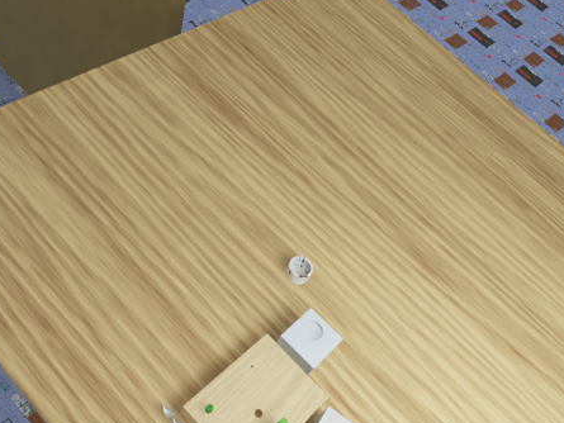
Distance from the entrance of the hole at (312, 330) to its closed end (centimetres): 0.7
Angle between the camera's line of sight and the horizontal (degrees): 51
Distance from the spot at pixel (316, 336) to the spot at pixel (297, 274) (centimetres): 12.6
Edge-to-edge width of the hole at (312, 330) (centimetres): 3.2
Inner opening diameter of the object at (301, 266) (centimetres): 3.3
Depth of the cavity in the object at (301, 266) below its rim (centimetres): 1.9
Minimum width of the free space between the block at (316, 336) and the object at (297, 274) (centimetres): 6.2
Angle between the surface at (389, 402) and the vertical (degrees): 90
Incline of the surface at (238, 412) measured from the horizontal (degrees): 0
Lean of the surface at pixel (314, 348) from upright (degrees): 90
